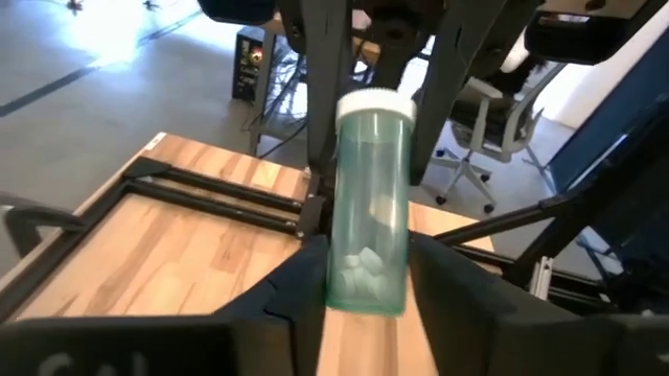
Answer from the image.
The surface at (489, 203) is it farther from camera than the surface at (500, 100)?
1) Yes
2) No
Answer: 1) Yes
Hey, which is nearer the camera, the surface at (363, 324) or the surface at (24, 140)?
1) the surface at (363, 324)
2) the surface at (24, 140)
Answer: 1) the surface at (363, 324)
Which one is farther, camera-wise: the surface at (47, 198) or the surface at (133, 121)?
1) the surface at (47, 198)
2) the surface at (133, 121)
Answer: 2) the surface at (133, 121)
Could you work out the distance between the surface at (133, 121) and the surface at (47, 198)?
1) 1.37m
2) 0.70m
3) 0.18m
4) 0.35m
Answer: 2) 0.70m
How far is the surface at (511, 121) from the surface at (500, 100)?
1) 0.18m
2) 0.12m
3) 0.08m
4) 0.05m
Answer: 2) 0.12m
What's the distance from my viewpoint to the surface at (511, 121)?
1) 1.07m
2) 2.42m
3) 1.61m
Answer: 3) 1.61m
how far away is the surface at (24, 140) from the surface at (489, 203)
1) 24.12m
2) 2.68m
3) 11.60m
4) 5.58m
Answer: 2) 2.68m
